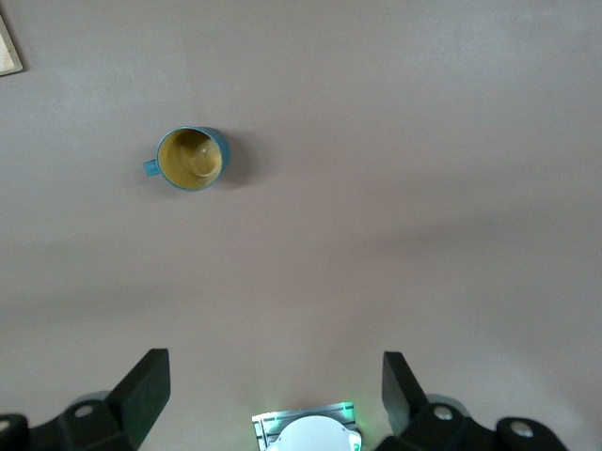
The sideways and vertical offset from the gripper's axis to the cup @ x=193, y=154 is fifteen centimetres left and twelve centimetres up.
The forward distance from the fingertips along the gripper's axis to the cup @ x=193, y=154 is forty centimetres.
